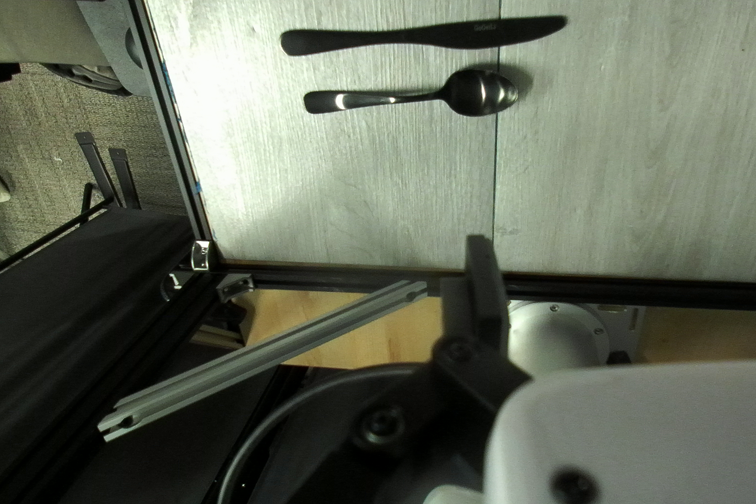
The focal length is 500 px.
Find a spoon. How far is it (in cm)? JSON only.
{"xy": [478, 91], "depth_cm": 42.3}
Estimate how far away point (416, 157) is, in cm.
48.1
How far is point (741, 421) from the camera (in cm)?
7.4
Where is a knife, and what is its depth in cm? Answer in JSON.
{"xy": [484, 34], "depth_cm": 41.4}
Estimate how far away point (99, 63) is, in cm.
75.7
